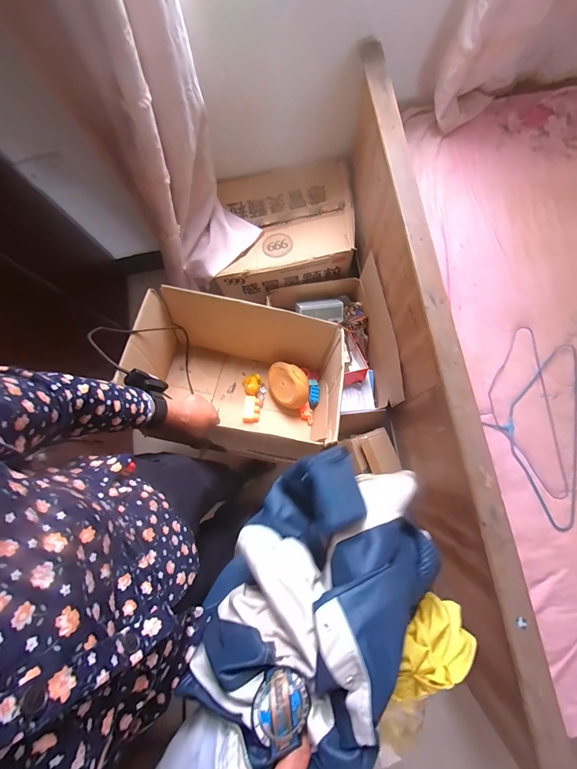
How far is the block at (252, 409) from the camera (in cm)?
93.9
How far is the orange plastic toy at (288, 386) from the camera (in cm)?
91.6
